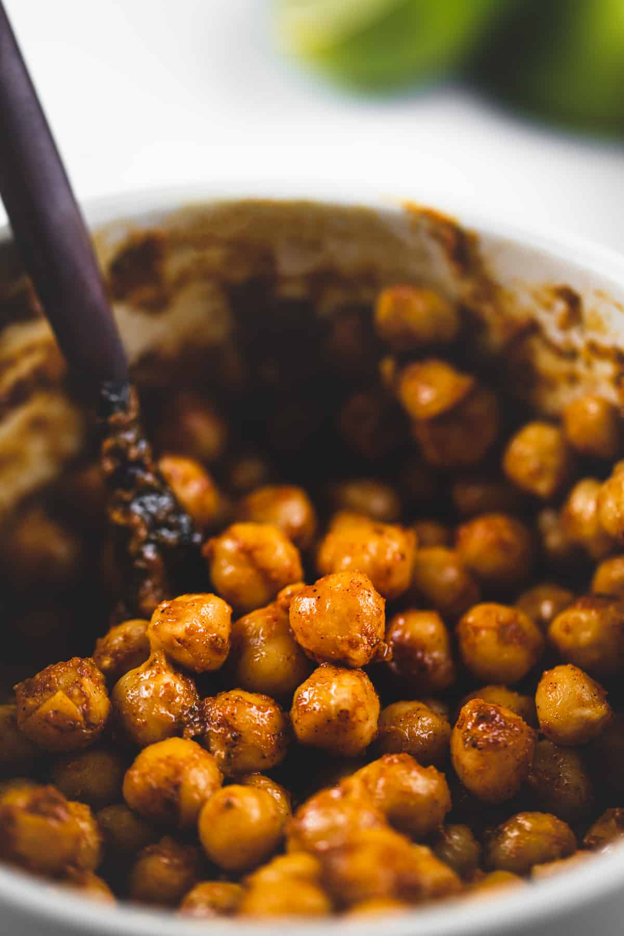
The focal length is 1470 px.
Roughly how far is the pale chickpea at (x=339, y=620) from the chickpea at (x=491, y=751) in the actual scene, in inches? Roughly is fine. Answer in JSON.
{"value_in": 1}

